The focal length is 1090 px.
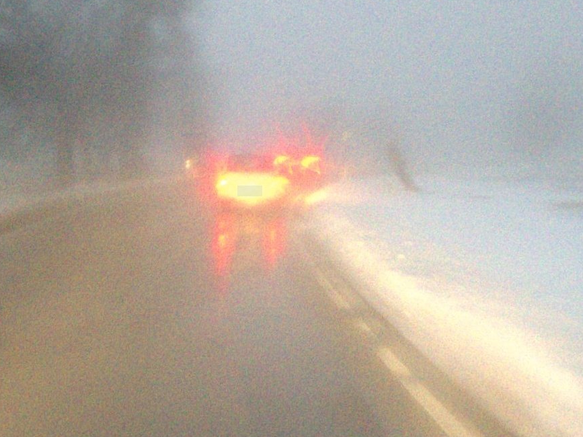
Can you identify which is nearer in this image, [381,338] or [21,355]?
[21,355]

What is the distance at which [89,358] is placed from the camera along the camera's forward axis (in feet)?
24.9

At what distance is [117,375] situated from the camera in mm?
7240

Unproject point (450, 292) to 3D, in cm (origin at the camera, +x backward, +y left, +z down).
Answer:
(-1109, -157, 69)

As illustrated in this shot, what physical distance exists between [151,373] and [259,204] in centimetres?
1887

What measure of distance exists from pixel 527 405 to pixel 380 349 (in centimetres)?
168

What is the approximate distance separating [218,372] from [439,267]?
6.88m

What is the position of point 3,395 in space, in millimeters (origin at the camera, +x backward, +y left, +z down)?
(-6674, 1785, 1045)

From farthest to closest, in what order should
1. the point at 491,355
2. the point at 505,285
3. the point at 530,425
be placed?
the point at 505,285 > the point at 491,355 > the point at 530,425

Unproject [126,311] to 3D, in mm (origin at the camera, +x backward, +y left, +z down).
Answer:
(-9908, 1511, 815)

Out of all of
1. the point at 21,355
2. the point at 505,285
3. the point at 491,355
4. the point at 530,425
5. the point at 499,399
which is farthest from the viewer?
the point at 505,285

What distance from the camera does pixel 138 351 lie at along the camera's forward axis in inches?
318

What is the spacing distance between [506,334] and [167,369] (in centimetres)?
289

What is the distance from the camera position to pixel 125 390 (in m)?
6.68

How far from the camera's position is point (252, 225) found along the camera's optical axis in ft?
85.9

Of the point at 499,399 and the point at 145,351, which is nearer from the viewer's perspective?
the point at 499,399

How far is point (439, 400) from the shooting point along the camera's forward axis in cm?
695

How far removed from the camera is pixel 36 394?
6.57 meters

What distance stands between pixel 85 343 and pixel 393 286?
4.85 m

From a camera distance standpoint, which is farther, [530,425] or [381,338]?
[381,338]

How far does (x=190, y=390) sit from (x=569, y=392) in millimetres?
2388

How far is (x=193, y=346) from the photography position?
27.3ft

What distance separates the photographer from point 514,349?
8369 mm
